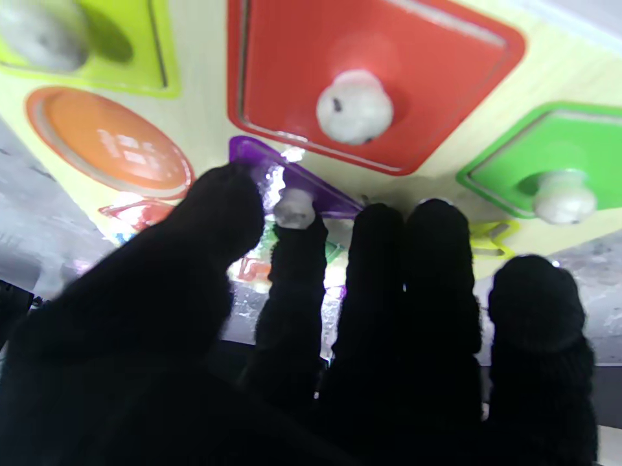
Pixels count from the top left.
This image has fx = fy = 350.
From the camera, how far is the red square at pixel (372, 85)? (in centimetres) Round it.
7 centimetres.
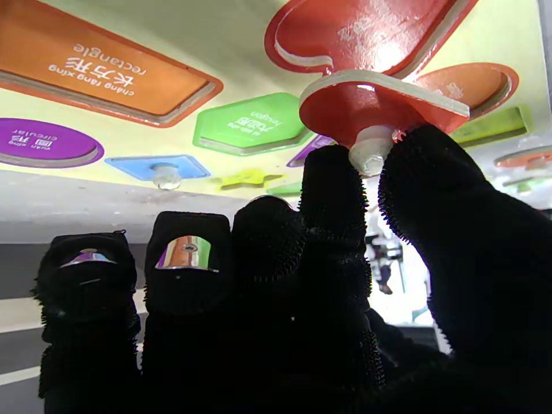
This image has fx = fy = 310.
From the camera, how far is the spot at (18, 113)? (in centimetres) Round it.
9 centimetres.
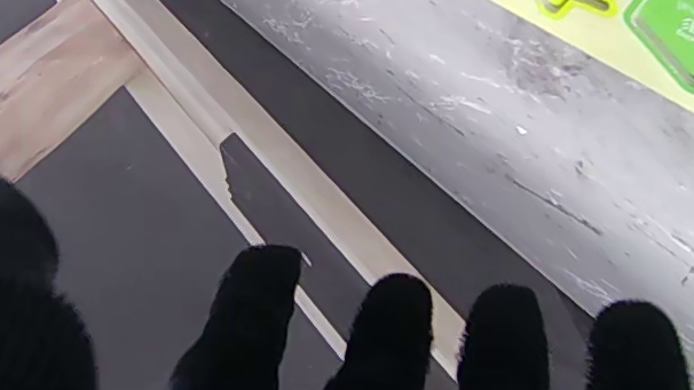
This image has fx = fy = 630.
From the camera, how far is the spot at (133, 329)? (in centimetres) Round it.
59 centimetres.
